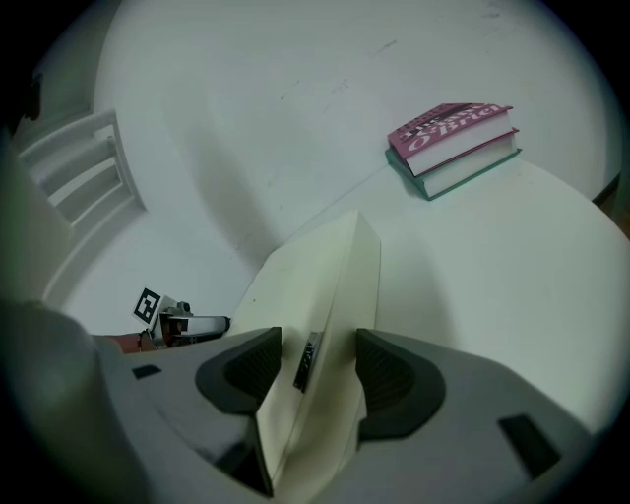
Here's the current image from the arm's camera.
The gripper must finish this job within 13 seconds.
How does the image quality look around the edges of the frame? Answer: Dark and blurry, with fisheye distortion
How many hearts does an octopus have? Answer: Three hearts
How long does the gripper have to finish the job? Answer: It has 13 seconds to finish the job.
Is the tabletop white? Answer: Yes, it's white
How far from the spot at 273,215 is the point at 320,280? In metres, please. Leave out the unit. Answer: 0.483
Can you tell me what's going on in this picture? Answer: A gripper is holding a cream-coloured, box-like object at a white table, with two stacked books farther back and another device with a black-and-white marker off to the left.
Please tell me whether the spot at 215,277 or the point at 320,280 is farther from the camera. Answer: spot at 215,277
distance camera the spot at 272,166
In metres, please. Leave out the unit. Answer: 0.413
